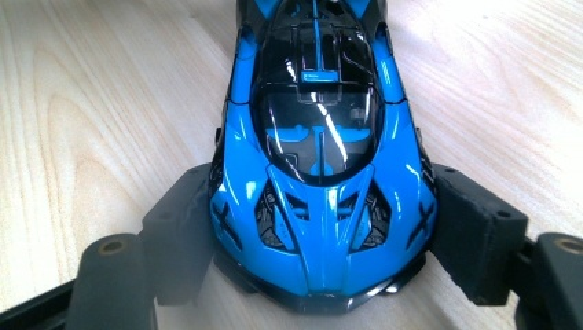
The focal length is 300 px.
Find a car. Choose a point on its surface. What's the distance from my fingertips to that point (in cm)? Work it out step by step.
Where the fingertips would meet: pixel (314, 182), depth ≈ 11.2 cm
Car: pixel (322, 206), depth ≈ 8.5 cm
Forward = object depth - fingertip depth = 8.5 - 11.2 = -2.7 cm
Right of the fingertips ≈ 0.0 cm
Down from the fingertips ≈ 0.5 cm
Straight-line distance = sqrt(forward^2 + right^2 + down^2) = sqrt((-2.7)^2 + 0.0^2 + 0.5^2) = 2.7 cm
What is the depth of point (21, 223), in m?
0.11
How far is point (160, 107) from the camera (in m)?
0.13
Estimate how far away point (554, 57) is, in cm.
14.5
